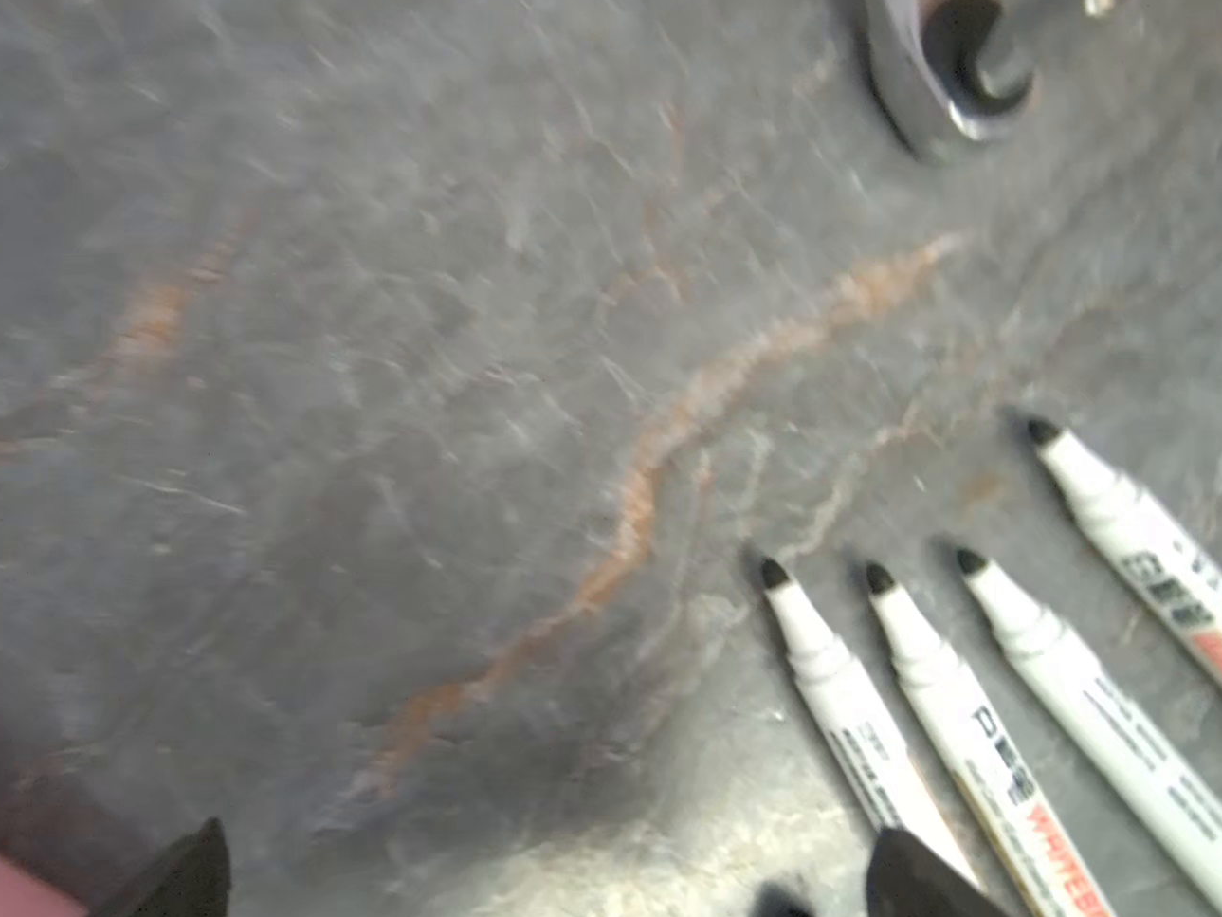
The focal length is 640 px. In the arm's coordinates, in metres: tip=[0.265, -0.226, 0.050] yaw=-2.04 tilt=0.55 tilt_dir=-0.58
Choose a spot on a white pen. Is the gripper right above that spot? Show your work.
White pen: pixel (1128, 524)
Going straight down, the gripper lands at: (514, 775)
Gap right in the image ≈ 0.135 m
Gap up in the image ≈ 0.050 m
Image right, in the arm's axes = (cos(yaw), sin(yaw)) = (cos(-2.04), sin(-2.04)) = (-0.452, -0.892)
Image up, in the arm's axes = (-sin(yaw), cos(yaw)) = (0.892, -0.452)
Move = gap right × image right + gap up × image up = 0.135 × (-0.452, -0.892) + 0.050 × (0.892, -0.452) = (-0.016, -0.143) m
Goal = tip + move = (0.265, -0.226) + (-0.016, -0.143) = (0.249, -0.369) m
Distance to move = √((-0.016)² + (-0.143)²) = 0.144 m
Lined up (within 0.02 m)? 0.144 ≥ 0.02, so no
